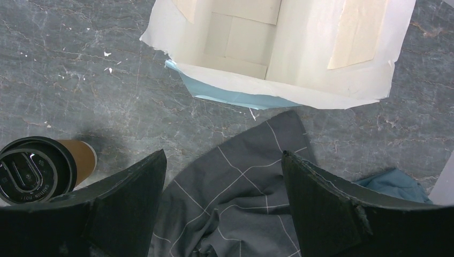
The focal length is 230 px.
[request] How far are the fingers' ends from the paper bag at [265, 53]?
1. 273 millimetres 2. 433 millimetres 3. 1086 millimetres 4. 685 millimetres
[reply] 1. 273 millimetres
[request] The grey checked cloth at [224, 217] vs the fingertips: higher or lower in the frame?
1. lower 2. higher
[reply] 1. lower
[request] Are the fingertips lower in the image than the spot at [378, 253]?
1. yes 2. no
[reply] 2. no
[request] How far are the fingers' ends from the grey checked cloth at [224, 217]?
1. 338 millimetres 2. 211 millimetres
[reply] 2. 211 millimetres
